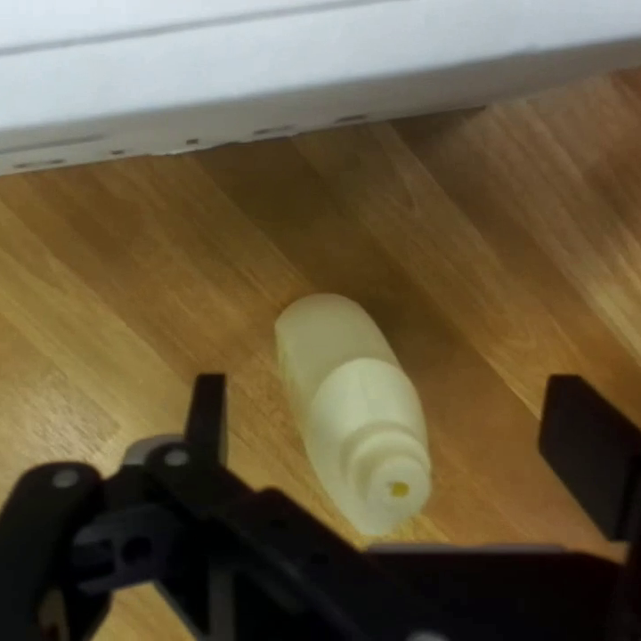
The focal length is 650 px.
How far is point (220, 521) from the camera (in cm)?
9.4
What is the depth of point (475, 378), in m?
0.224
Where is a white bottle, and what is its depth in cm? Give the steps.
Pixel: (352, 397)
Endpoints: (301, 430), (415, 392)
Size in the image = √((415 − 301)² + (430 − 392)²) = 120 px
Real size ≈ 2.7 cm
Distance from the camera = focal length × real size ÷ size in the image = 650 × 2.7 ÷ 120 = 14.6 cm
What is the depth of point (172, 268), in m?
0.209
